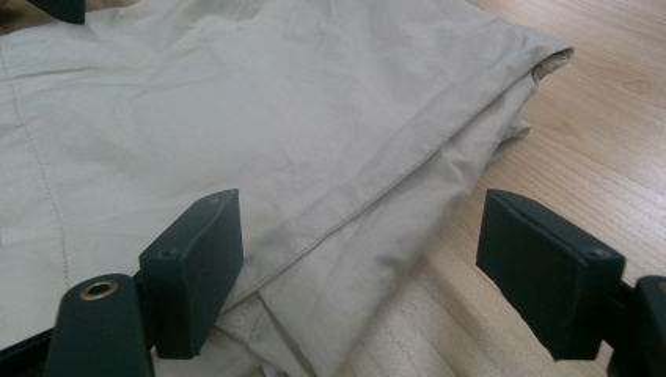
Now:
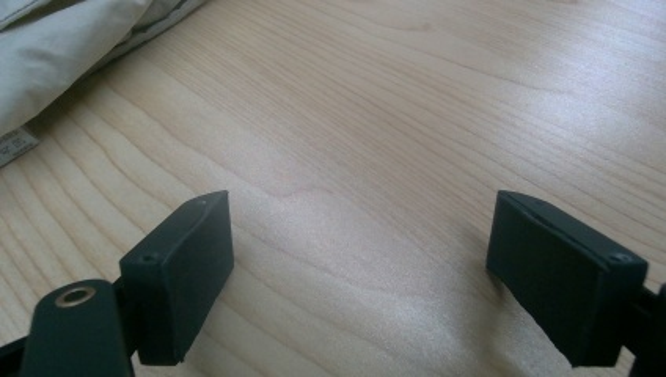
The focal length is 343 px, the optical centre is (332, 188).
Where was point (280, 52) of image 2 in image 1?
hidden
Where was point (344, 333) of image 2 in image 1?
out of view
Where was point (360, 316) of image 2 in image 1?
out of view
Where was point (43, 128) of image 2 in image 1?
hidden
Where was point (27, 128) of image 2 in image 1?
hidden
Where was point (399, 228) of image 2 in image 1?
out of view
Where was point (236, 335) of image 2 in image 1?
out of view
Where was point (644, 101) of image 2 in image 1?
out of view
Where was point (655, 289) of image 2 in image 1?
on the gripper
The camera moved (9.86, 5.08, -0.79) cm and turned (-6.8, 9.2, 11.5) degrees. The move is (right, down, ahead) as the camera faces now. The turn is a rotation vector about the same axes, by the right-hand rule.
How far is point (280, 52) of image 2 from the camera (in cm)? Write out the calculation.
Same point in image 1: hidden, so can't triangulate
Estimated depth ≈ 14.8 cm
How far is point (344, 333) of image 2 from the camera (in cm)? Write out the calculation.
Same point in image 1: out of view, so can't triangulate
Estimated depth ≈ 9.2 cm
